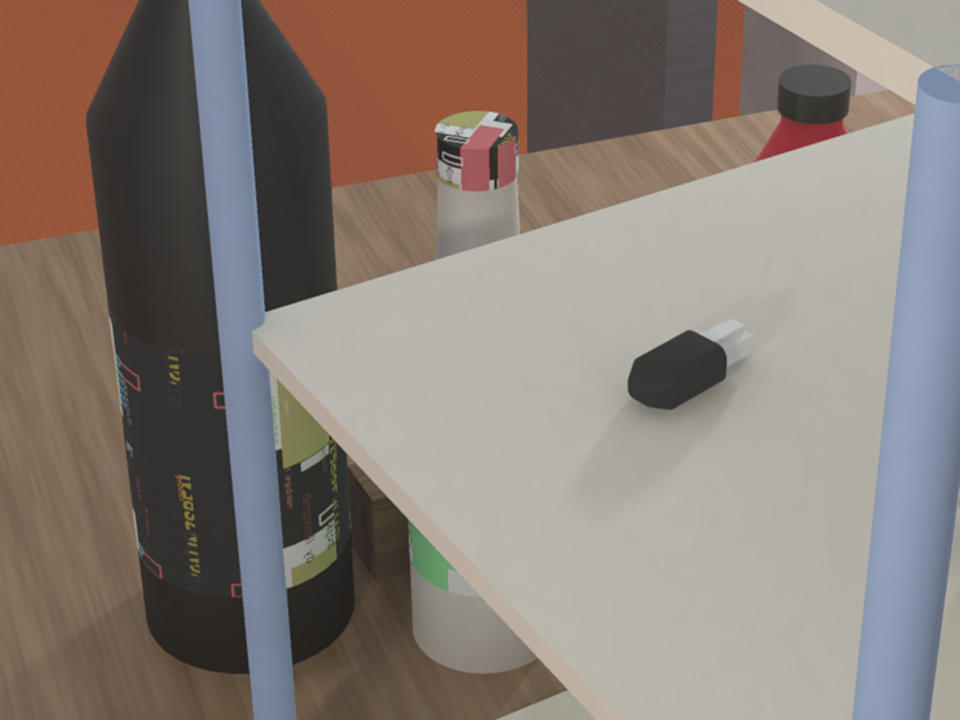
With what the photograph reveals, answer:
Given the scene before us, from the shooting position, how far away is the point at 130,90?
2.587 feet

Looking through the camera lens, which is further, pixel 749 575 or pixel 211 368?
pixel 211 368

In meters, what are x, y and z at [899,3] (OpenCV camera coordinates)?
(0.075, -0.063, 0.399)

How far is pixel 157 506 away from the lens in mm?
876

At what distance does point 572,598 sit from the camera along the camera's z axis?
597 mm

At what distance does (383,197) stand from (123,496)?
29.6cm

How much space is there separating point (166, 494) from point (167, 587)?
0.161 ft

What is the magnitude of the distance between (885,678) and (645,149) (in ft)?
2.865

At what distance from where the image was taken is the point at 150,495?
2.875ft

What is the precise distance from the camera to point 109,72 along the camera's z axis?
802 millimetres

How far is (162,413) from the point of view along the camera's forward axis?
33.32 inches

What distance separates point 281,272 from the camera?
81.7cm

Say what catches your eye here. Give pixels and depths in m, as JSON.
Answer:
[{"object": "plug", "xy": [687, 365], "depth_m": 0.667}]

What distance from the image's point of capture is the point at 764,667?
573 mm

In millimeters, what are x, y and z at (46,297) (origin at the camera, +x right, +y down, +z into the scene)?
(-224, -32, 1158)

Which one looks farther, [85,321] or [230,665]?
[85,321]

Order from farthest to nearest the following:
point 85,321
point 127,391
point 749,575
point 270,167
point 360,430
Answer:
point 85,321 → point 127,391 → point 270,167 → point 360,430 → point 749,575

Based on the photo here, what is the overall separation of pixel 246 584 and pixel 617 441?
0.173 m
